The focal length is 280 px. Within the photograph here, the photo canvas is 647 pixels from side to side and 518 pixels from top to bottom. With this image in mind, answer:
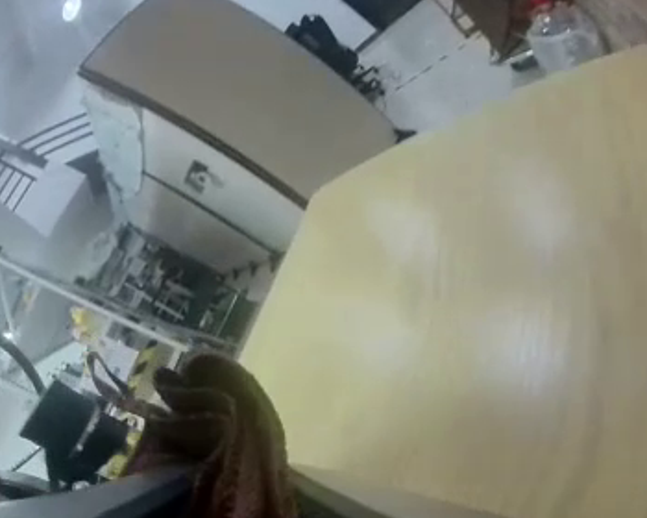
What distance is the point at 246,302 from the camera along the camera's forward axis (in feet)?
8.05

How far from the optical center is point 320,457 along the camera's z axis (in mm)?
190

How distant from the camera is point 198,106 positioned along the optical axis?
4.302ft

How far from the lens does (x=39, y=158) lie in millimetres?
2768

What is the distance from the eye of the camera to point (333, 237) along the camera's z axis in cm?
39.0

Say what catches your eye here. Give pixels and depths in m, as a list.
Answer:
- cloth (231,485): 0.066 m

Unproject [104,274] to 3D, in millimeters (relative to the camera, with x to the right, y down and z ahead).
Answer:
(-3268, 92, 3416)

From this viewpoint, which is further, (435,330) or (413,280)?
(413,280)

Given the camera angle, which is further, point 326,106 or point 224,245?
point 224,245

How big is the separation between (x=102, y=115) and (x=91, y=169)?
2.91 m

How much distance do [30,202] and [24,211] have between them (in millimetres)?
157

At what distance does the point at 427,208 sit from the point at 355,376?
173mm

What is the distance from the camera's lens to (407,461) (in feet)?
0.49

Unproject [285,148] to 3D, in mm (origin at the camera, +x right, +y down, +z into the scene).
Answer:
(-190, -616, 1562)

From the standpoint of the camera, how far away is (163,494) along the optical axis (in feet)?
0.17

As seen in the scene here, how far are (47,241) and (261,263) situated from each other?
3162 mm

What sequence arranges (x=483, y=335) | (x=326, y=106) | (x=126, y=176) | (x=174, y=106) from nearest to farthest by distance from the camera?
(x=483, y=335) → (x=174, y=106) → (x=326, y=106) → (x=126, y=176)

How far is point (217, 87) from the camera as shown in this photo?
1.36 metres
